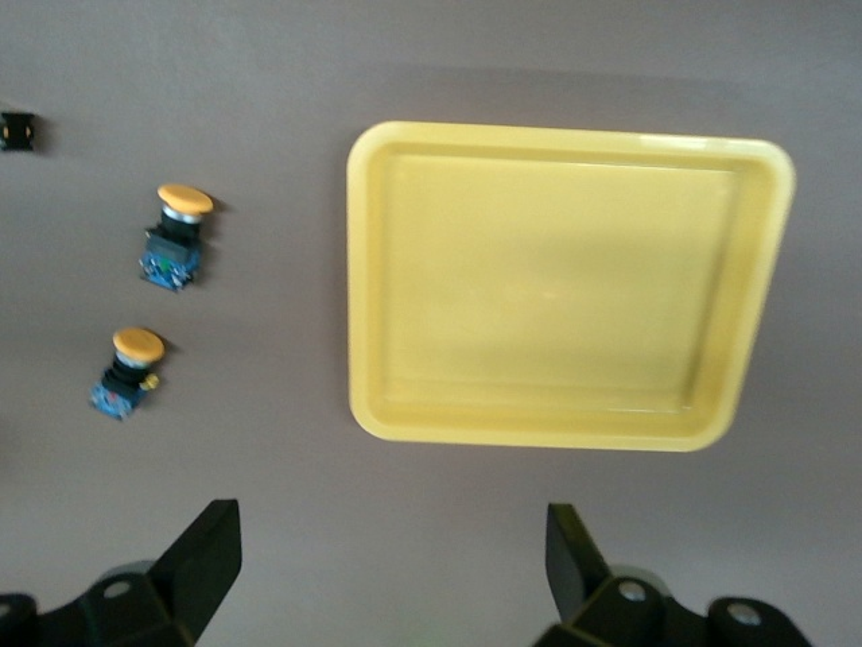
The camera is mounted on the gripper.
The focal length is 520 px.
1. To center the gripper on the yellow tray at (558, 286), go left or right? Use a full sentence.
Relative to the gripper, the yellow tray is on the right.
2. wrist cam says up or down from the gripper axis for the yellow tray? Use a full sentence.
In the wrist camera frame, the gripper points at the yellow tray by going up.
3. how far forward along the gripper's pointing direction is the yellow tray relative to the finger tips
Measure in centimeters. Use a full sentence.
The along-axis distance from the fingertips to the yellow tray works out to 28.6 cm.
